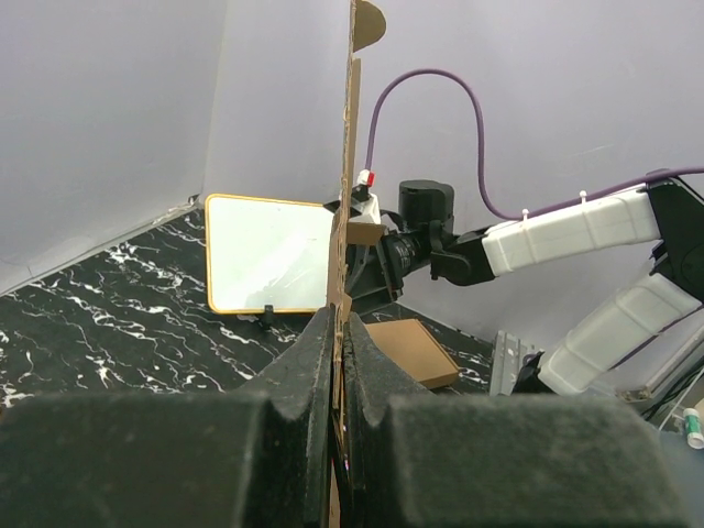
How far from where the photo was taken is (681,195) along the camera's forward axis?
409 mm

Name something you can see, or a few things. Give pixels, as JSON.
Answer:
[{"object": "sheet", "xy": [343, 198]}]

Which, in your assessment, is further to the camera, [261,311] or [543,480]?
[261,311]

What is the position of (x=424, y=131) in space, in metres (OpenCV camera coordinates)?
(0.144, -0.244, 0.777)

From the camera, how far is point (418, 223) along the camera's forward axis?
1.861 feet

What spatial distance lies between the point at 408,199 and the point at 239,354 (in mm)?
337

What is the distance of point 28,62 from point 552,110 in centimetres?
75.6

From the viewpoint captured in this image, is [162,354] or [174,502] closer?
[174,502]

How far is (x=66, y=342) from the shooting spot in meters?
0.580

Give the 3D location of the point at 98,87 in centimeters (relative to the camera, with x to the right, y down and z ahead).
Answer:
(-38.2, -27.9, 66.4)

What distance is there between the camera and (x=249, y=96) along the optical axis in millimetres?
893

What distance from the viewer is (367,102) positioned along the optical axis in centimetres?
79.7

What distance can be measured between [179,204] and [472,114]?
64.8 centimetres

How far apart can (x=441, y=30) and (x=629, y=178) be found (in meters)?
0.384

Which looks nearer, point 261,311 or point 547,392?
point 547,392

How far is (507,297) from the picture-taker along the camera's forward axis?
854 millimetres

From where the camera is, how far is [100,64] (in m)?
0.650

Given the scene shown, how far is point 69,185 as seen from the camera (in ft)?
2.252
